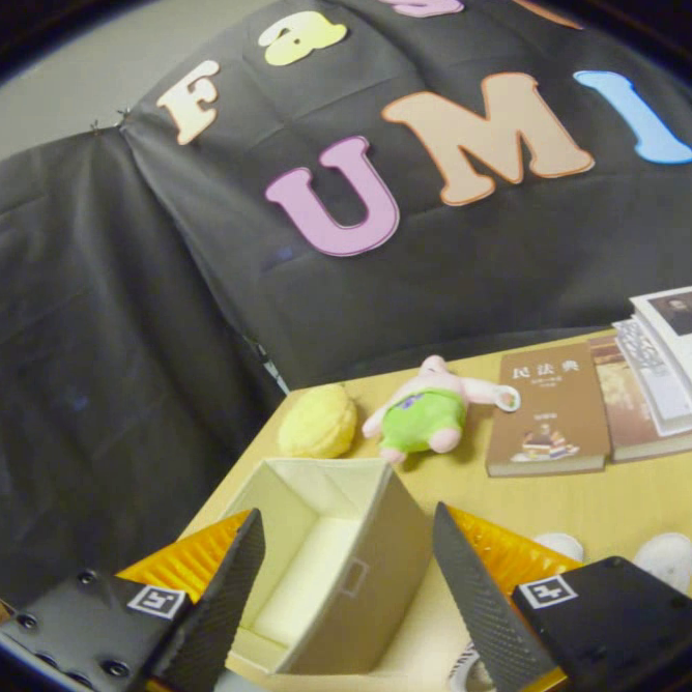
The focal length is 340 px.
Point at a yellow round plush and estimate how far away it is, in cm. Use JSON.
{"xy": [316, 432], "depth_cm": 60.0}
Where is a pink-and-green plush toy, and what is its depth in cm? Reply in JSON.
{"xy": [417, 419], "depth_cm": 47.5}
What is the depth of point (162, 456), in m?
0.78
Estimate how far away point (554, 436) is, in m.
0.39
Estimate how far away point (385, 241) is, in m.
0.72
